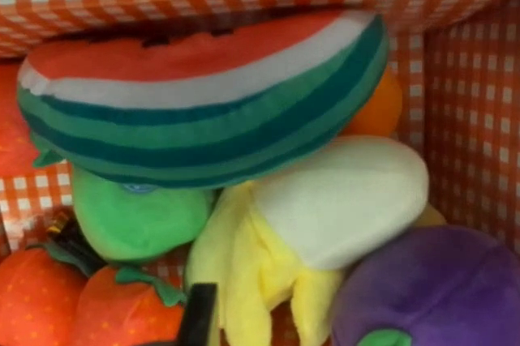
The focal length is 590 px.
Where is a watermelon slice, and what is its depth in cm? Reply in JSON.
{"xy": [188, 113], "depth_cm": 18.0}
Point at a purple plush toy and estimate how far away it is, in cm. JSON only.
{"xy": [433, 301], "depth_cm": 19.5}
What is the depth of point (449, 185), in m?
0.254
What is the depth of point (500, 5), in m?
0.201
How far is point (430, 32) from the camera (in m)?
0.256
